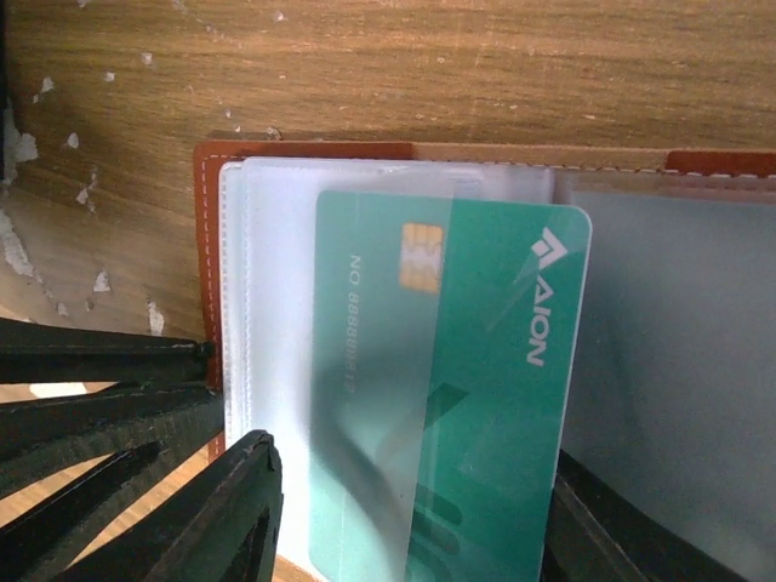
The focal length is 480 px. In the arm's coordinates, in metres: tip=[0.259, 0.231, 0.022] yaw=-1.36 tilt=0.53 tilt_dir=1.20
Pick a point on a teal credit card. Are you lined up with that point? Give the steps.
Teal credit card: pixel (449, 300)
Spot straight below the gripper: (392, 455)
Error right in the picture ≈ 0.015 m
Error up in the picture ≈ 0.035 m
Picture right, in the arm's axes = (cos(yaw), sin(yaw)) = (cos(-1.36), sin(-1.36)) = (0.209, -0.978)
Picture up, in the arm's axes = (-sin(yaw), cos(yaw)) = (0.978, 0.209)
Move = error right × picture right + error up × picture up = 0.015 × (0.209, -0.978) + 0.035 × (0.978, 0.209) = (0.037, -0.007) m
Target = tip + move = (0.259, 0.231) + (0.037, -0.007) = (0.296, 0.224) m
Distance to move = √(0.037² + (-0.007)²) = 0.038 m
Lined up (within 0.02 m)? 0.038 ≥ 0.02, so no
